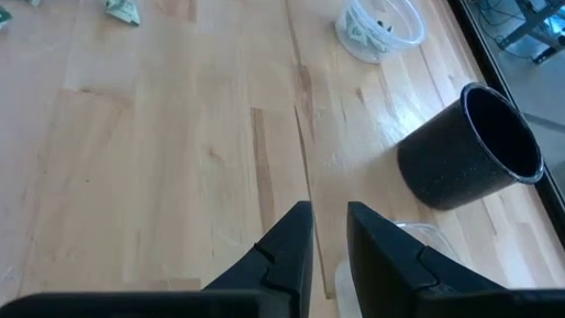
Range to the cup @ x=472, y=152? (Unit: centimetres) Approximately 28.1 centimetres.
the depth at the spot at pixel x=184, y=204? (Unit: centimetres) 23.7 centimetres.
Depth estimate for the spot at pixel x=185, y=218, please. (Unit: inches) That's 9.2 inches.
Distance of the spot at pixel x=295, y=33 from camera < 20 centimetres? No.
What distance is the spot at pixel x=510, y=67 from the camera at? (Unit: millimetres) 2759 millimetres or so.
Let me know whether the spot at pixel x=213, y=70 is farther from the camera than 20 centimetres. Yes.
